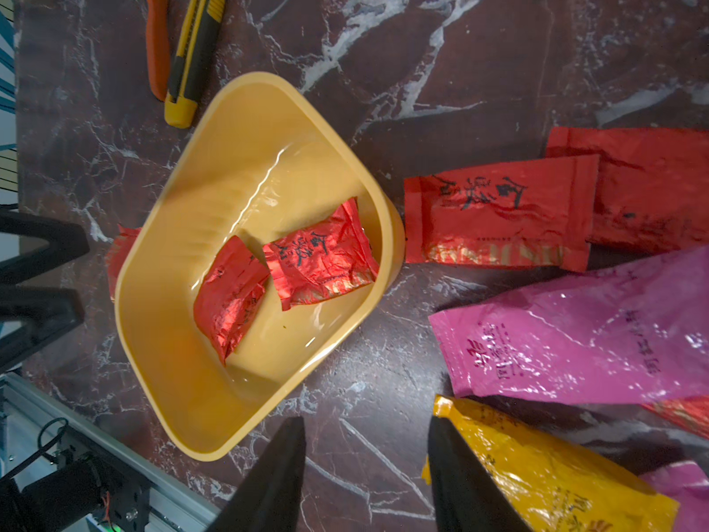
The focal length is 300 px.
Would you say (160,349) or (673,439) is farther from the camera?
(160,349)

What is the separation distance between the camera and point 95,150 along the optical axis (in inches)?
15.05

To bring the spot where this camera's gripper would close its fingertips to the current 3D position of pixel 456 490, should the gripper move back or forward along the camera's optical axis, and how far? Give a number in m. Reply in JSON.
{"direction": "back", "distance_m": 0.026}

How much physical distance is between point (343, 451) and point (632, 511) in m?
0.182

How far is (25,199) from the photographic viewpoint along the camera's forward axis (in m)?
0.477

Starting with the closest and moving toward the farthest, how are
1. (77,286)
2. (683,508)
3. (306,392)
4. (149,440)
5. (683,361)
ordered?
(683,361), (683,508), (306,392), (149,440), (77,286)

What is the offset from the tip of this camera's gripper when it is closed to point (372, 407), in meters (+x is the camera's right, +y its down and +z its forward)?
(0.010, 0.054, 0.139)

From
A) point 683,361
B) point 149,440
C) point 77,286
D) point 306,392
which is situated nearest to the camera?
point 683,361

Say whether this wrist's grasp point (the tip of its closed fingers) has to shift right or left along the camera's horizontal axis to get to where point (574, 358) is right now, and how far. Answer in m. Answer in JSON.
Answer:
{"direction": "right", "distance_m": 0.102}

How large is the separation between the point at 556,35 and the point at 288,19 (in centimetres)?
19.9

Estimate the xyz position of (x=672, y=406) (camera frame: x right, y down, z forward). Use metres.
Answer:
(0.150, 0.061, 0.136)

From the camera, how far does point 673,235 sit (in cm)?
13.4

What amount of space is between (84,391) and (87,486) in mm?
113

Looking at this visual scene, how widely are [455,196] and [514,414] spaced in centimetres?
13.5

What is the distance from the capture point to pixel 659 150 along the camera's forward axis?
131 millimetres

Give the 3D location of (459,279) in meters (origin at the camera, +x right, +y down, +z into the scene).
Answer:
(0.071, 0.009, 0.200)

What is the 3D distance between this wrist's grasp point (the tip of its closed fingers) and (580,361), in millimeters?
112

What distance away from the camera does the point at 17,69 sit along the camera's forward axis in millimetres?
461

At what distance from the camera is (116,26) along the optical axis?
1.141ft

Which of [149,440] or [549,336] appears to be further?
[149,440]

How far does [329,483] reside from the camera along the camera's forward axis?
258 mm

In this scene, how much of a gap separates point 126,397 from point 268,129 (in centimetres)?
37.2

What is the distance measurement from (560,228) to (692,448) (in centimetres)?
13.0

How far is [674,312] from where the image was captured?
0.384 feet

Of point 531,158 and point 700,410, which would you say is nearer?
point 700,410

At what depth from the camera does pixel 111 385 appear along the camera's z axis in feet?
1.319

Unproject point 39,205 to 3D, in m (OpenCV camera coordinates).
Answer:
(-0.467, -0.084, 0.458)
